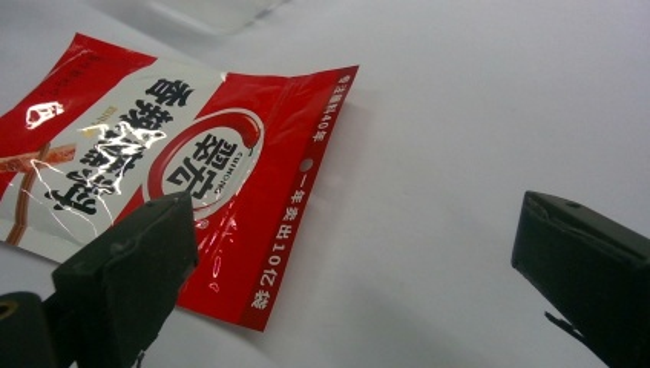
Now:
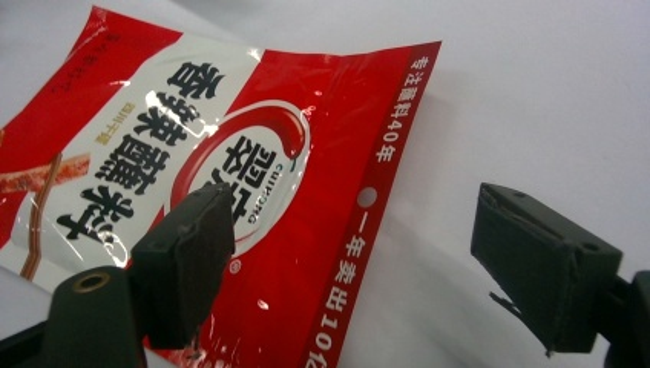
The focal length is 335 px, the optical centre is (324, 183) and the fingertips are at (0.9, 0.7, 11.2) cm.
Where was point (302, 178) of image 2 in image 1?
[257, 162]
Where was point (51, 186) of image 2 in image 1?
[39, 168]
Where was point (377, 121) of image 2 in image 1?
[314, 117]
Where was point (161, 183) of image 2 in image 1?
[139, 168]
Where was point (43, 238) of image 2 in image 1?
[30, 210]
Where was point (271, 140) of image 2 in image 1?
[233, 136]
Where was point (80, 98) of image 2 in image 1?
[67, 102]
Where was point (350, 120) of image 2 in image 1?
[294, 118]
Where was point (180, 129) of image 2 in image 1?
[156, 128]
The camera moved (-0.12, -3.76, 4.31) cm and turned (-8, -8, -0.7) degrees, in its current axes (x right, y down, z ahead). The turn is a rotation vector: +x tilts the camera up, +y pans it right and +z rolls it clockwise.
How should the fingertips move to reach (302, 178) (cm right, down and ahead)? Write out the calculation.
In image 1: (257, 162)
Lens distortion: small
Corrected for the turn = (257, 162) rotated by (8, 8, 0.7) degrees = (304, 115)
Disparity in y = 115 - 178 = -63 px
Pixels from centre = 115 - 183 = -68 px
Depth = (focal length × move down - pixels from centre × move ahead) / disparity = (335 × (-3.76) - (-68) × 4.31) / (-63) = (-1259.6 - (-293.08)) / (-63) = -966.52 / (-63) = 15.3 cm
Right of the camera = (x - centre x) × depth / focal length = (302 - 324) × 15.3 / 335 = -1.0 cm
Down from the camera = (y - centre y) × depth / focal length = (178 - 183) × 15.3 / 335 = -0.2 cm
Offset = (right, down, depth) - fingertips = (-1.0, -0.2, 15.3) - (0.9, 0.7, 11.2) = (-1.9, -0.9, 4.1) cm
Between the fingers? no
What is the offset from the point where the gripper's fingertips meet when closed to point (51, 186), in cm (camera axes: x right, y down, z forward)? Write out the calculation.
In image 1: (39, 168)
Lens distortion: small
Corrected for the turn = (39, 168) rotated by (8, 8, 0.7) degrees = (108, 121)
Disparity in y = 121 - 186 = -65 px
Pixels from centre = 121 - 183 = -62 px
Depth = (focal length × move down - pixels from centre × move ahead) / disparity = (335 × (-3.76) - (-62) × 4.31) / (-65) = (-1259.6 - (-267.22)) / (-65) = -992.38 / (-65) = 15.3 cm
Right of the camera = (x - centre x) × depth / focal length = (51 - 324) × 15.3 / 335 = -12.5 cm
Down from the camera = (y - centre y) × depth / focal length = (186 - 183) × 15.3 / 335 = 0.1 cm
Offset = (right, down, depth) - fingertips = (-12.5, 0.1, 15.3) - (0.9, 0.7, 11.2) = (-13.4, -0.6, 4.1) cm
Between the fingers? no
